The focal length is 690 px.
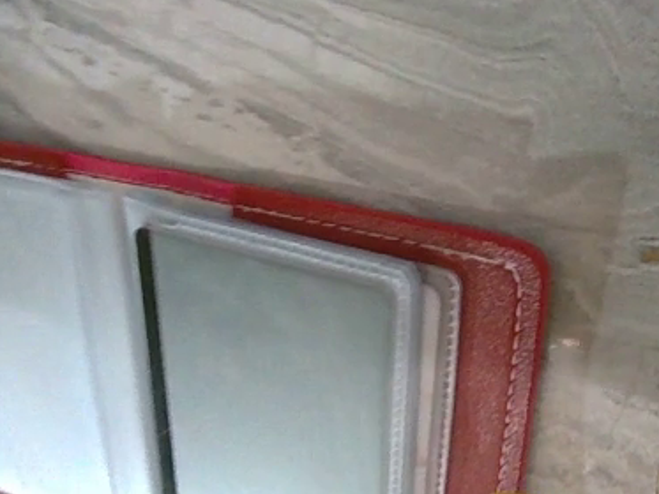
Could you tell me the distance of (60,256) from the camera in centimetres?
15.3

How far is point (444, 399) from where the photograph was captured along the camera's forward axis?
0.113 meters

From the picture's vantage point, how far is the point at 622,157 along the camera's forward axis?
0.092m

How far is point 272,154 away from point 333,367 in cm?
3.9

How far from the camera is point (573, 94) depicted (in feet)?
0.306

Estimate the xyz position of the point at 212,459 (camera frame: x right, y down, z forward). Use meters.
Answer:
(-0.024, 0.044, 0.144)

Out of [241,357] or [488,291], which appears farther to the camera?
[241,357]

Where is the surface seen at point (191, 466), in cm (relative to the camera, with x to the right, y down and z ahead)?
(-2.9, 4.6, 14.8)

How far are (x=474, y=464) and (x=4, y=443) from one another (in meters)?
0.133

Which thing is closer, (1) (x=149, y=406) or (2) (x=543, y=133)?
(2) (x=543, y=133)

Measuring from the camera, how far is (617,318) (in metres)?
0.100

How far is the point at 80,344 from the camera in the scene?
6.23 inches

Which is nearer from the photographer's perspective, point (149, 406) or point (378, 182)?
point (378, 182)

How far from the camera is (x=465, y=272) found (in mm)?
107

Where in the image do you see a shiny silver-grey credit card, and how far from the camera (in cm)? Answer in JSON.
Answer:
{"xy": [272, 394], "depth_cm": 12.9}

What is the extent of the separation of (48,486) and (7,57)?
107 millimetres

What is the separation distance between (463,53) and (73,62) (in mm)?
81

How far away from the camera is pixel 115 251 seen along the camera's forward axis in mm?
143

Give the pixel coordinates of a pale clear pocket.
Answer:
(6,304)
